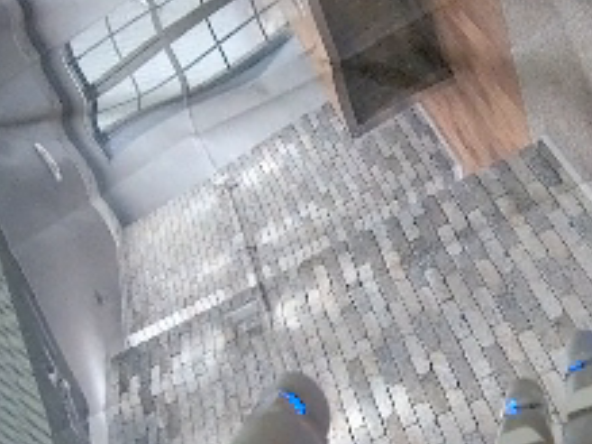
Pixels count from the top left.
The spot at pixel (306, 309) appears at a camera distance of 667 millimetres.
The spot at pixel (577, 226) is at a depth of 530 millimetres.
The camera sees the spot at pixel (450, 423) at a depth of 574 millimetres.
In this photo, of the spot at pixel (63, 112) and the spot at pixel (569, 79), the one closer to the camera is the spot at pixel (569, 79).
Relative to the camera, the spot at pixel (228, 204) sits at a depth of 736 millimetres.
Measured point to point, the spot at pixel (306, 309) and the spot at pixel (577, 226) are 299 millimetres apart.
Seen from the camera, the spot at pixel (198, 309) lies at a depth of 739 millimetres.
